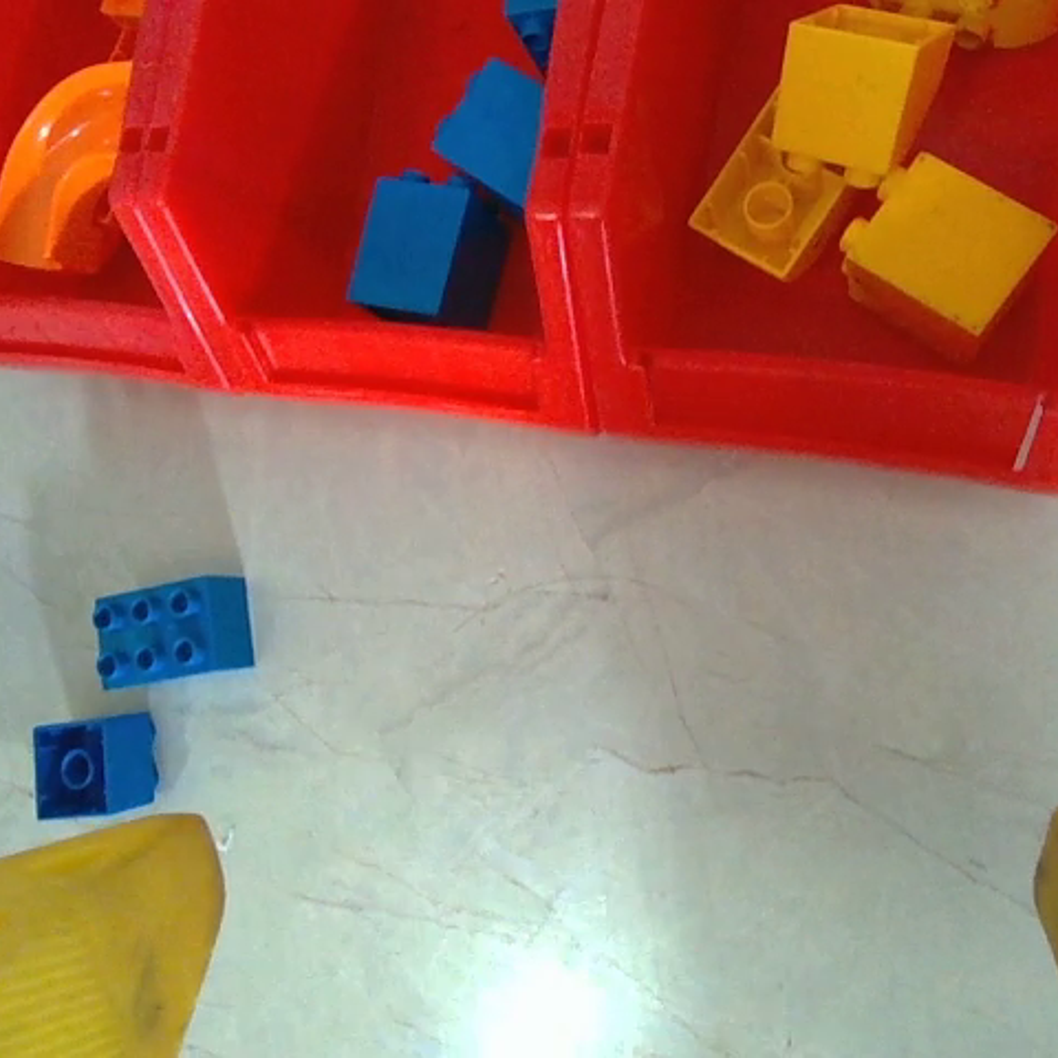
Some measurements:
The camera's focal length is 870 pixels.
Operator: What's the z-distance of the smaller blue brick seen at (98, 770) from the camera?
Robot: About 28.7cm from the camera.
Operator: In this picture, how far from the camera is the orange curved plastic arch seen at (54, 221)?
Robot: 28.6cm, roughly.
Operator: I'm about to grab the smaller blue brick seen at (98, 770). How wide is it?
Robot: My estimate is 3.9cm.
